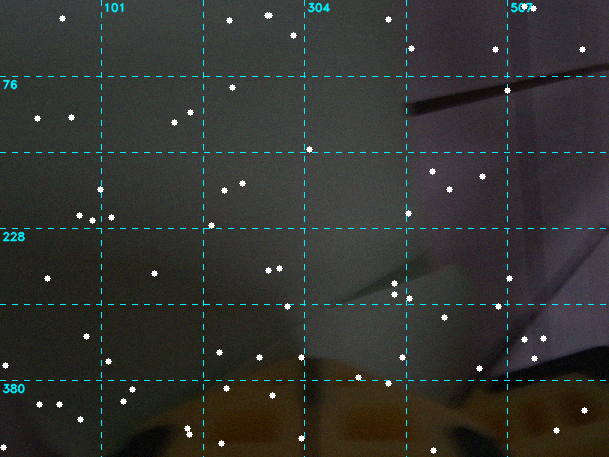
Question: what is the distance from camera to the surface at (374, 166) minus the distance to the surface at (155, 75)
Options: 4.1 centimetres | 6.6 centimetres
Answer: 4.1 centimetres

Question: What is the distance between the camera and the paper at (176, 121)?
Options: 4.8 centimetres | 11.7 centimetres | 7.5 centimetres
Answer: 7.5 centimetres

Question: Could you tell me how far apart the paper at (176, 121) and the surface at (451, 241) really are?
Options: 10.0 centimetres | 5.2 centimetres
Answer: 10.0 centimetres

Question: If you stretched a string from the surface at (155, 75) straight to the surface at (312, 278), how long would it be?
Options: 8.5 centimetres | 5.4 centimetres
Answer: 5.4 centimetres

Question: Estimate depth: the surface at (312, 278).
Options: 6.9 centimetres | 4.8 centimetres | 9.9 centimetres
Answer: 9.9 centimetres

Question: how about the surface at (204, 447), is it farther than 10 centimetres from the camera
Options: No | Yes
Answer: No

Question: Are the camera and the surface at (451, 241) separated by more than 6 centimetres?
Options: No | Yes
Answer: Yes

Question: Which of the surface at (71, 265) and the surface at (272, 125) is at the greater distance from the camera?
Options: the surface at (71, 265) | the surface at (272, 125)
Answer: the surface at (272, 125)

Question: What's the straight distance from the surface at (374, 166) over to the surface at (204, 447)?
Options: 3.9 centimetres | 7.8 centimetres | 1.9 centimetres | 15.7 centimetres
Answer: 7.8 centimetres

